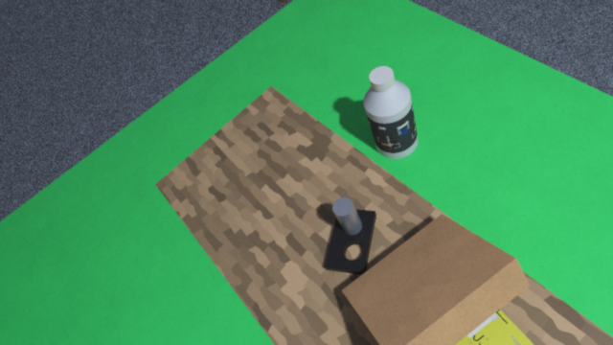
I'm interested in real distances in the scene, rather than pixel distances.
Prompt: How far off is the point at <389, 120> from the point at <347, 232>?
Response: 156 mm.

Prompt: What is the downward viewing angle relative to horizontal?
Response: 53 degrees.

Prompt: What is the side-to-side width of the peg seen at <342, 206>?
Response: 26 mm.

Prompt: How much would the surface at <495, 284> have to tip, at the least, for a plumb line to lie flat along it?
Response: 32 degrees.

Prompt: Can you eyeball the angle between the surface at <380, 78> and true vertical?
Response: 89 degrees.

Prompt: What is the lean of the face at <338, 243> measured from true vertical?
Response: 89 degrees.

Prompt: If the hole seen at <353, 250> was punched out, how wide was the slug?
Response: 26 mm.

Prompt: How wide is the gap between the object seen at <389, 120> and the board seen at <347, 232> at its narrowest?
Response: 93 mm.

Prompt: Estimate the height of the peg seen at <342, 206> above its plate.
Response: 56 mm.

